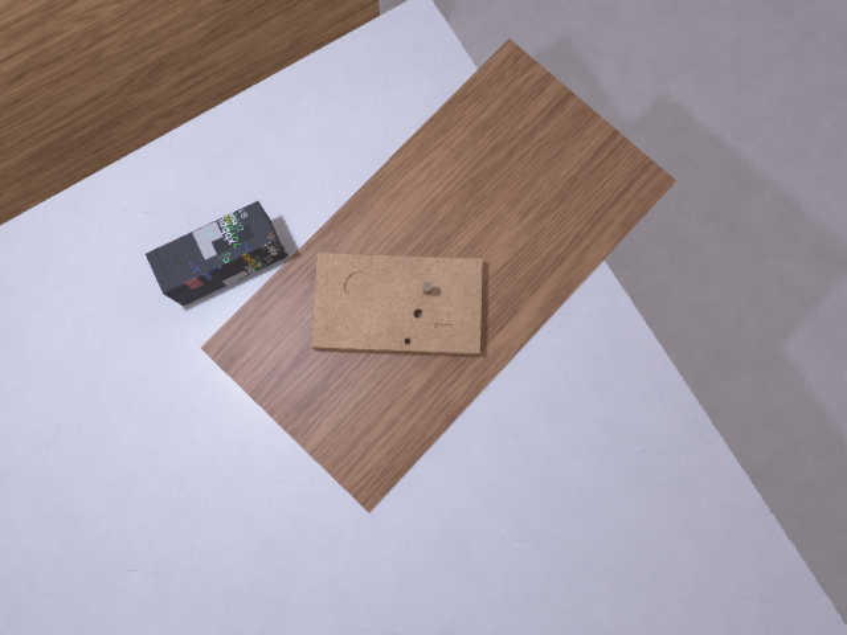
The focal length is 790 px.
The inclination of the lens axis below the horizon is 80 deg.
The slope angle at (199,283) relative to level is 89 deg.
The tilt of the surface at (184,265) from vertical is 90 deg.
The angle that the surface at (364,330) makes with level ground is 0 deg.
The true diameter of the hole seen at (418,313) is 1 centimeter.
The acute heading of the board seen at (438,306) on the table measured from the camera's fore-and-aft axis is 88 deg.
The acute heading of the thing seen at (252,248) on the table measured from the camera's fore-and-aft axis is 64 deg.
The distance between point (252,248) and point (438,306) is 23 centimeters.
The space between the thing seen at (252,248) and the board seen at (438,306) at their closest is 4 centimeters.
